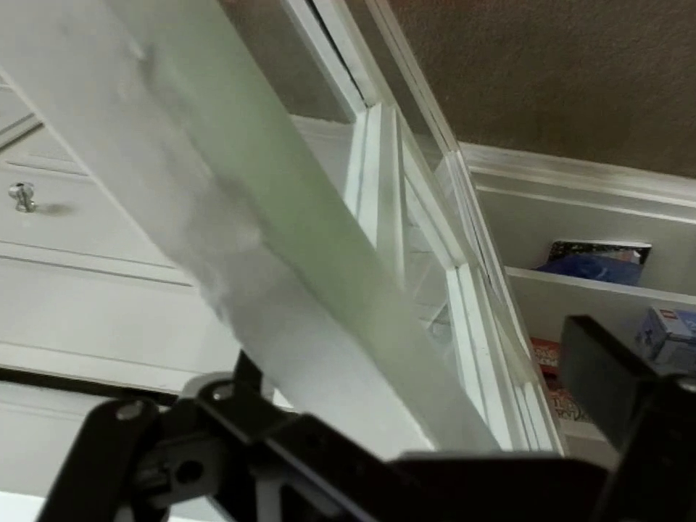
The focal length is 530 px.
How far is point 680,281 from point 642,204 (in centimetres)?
20.3

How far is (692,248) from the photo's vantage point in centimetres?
109.0

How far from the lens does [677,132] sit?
3.559 ft

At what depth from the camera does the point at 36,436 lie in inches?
15.34

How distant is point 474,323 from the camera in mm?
352

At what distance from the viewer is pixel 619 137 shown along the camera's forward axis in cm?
109.4

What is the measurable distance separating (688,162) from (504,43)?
0.464 metres

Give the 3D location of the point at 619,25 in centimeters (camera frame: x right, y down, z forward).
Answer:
(48.3, -42.2, 97.8)

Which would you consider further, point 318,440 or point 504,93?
point 504,93

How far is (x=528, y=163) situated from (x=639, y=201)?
0.715 feet

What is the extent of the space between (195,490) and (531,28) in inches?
41.58

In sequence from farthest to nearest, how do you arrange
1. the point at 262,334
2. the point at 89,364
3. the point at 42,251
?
the point at 42,251
the point at 89,364
the point at 262,334

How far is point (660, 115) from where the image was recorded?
106.8 centimetres

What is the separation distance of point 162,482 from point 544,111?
110.3 centimetres

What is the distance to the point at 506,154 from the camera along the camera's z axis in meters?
1.112

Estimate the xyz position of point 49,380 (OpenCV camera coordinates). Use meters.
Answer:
(-0.254, 0.102, 0.438)

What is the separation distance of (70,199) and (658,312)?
0.830 metres

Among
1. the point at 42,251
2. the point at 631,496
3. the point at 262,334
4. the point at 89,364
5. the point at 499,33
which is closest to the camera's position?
the point at 631,496

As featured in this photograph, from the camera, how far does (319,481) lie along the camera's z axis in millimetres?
81

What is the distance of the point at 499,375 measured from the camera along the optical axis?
0.315 meters

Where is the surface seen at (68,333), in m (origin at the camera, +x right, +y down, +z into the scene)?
(-0.252, 0.065, 0.467)

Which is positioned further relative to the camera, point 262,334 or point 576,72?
point 576,72

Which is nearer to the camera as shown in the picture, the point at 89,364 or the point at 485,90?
the point at 89,364
